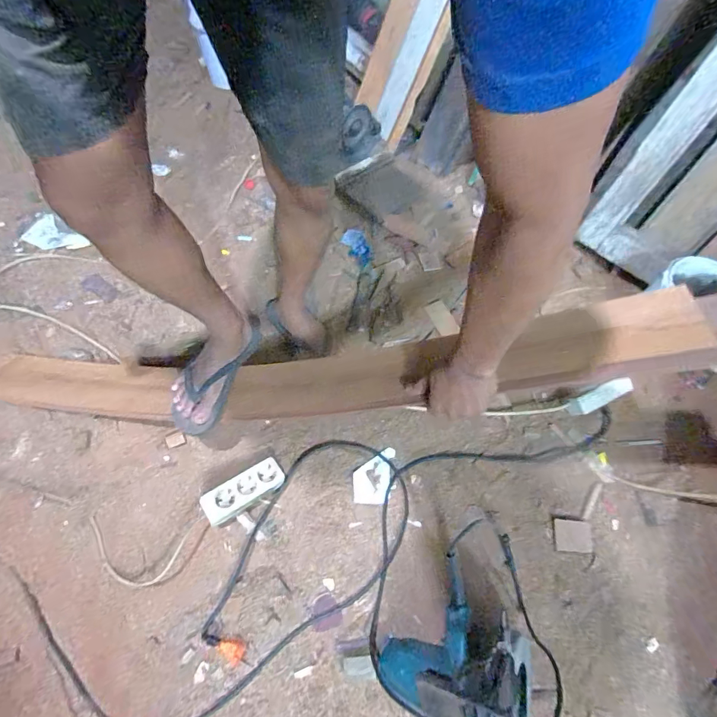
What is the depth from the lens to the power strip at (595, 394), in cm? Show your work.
Edges: (568, 412), (632, 381)
Physical size across the line of sight ≈ 15.0 cm
Size in pixels = √((632 − 568)² + (412 − 381)²) = 71 px
Focal length ≈ 410 px
Depth = focal length × physical size / size in pixels = 410 × 15.0 / 71 = 86.6 cm
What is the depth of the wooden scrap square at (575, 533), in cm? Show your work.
Edges: (552, 535), (592, 535)
Physical size across the line of sight ≈ 7.7 cm
Size in pixels = 592 − 552 = 40 px
Depth = focal length × physical size / size in pixels = 410 × 7.7 / 40 = 78.9 cm
